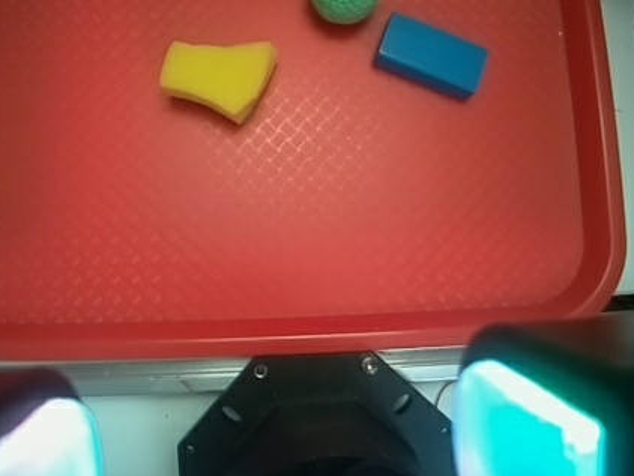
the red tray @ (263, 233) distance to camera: 29 cm
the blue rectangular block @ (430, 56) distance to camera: 29 cm
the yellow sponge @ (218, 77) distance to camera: 26 cm
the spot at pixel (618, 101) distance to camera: 32 cm
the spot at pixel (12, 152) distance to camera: 28 cm
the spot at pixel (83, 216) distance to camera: 28 cm
